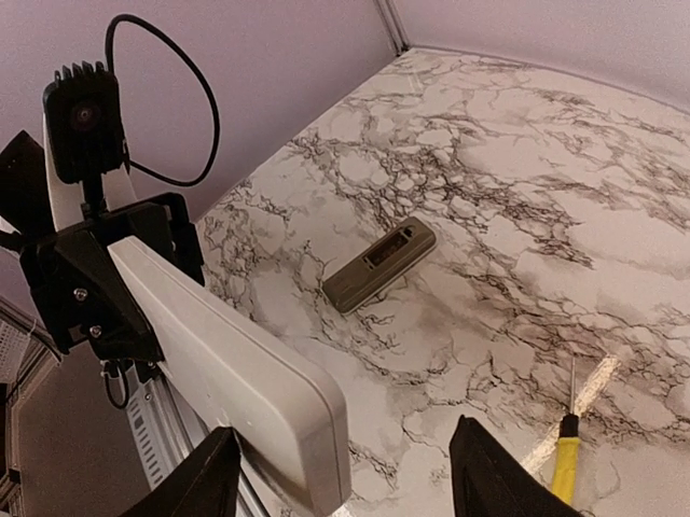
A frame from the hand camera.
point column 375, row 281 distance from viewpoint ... 0.38m
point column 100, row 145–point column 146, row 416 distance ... 0.41m
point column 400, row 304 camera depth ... 0.37m
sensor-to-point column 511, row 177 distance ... 0.40m
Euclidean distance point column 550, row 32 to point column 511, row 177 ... 0.32m
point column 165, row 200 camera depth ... 0.20m
